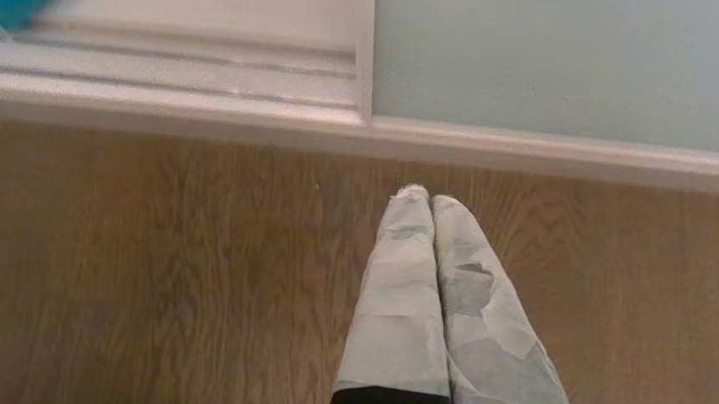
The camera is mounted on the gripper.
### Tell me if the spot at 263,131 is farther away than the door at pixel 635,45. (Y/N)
Y

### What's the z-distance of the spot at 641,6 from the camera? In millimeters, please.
430mm

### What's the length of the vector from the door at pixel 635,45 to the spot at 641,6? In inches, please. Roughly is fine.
2in

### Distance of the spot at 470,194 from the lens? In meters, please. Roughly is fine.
0.74m

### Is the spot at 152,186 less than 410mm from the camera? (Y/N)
N

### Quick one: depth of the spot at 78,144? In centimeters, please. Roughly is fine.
72cm

